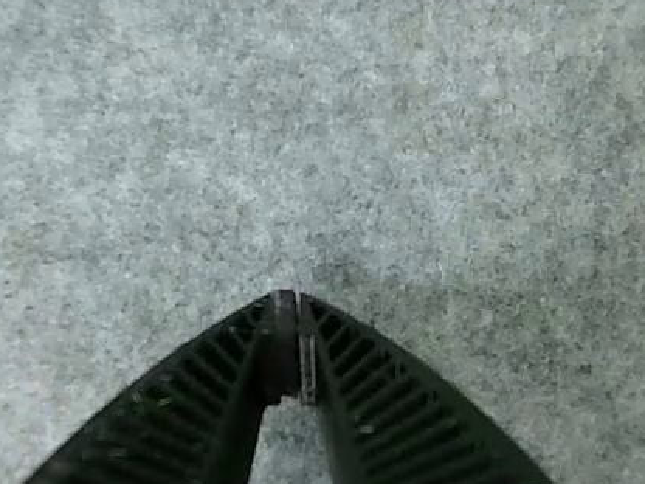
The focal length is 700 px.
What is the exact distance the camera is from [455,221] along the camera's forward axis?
13.4 cm

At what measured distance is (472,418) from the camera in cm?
9.3

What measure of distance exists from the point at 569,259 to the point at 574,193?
0.041 ft

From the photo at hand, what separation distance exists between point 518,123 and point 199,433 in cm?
8.2

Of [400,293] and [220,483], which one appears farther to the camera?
[400,293]

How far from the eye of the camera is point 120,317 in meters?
0.137

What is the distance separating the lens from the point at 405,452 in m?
0.089

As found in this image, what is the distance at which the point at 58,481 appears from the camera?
0.085 m

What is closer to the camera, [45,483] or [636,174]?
[45,483]

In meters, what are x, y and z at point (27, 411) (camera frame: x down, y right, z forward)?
(0.032, -0.056, 0.138)

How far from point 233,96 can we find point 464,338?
2.53 inches

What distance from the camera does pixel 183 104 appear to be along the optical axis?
5.40 inches

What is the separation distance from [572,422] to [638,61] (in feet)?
0.226

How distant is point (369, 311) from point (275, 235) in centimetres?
2.3

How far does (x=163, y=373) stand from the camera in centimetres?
10.3

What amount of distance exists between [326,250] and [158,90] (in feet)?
0.150

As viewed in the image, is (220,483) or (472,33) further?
(472,33)

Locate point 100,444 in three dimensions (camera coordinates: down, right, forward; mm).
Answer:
(25, -28, 90)

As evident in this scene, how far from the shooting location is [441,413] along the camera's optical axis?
9.6 cm

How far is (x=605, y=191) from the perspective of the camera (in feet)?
0.435

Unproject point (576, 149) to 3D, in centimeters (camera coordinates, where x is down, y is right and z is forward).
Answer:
(-1.8, 4.8, 13.3)
